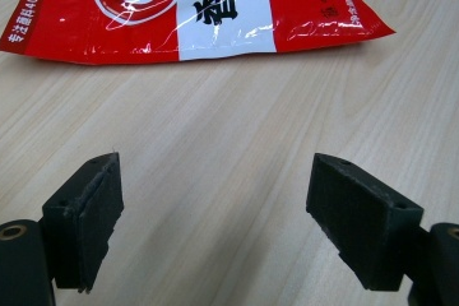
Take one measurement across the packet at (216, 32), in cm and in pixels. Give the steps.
Actual span ≈ 22.9 cm
Edge pixels: (4, 32), (393, 32)
Span in pixels = 393 − 4 = 389 px
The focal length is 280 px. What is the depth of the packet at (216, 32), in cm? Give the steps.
Depth = focal length × actual span ÷ span in pixels = 280 × 22.9 ÷ 389 = 16.5 cm
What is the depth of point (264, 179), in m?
0.14
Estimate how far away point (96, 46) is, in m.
0.17
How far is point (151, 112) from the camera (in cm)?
15.7
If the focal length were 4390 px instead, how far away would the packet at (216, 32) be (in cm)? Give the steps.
Depth = focal length × actual span ÷ span in pixels = 4390 × 22.9 ÷ 389 = 258.4 cm
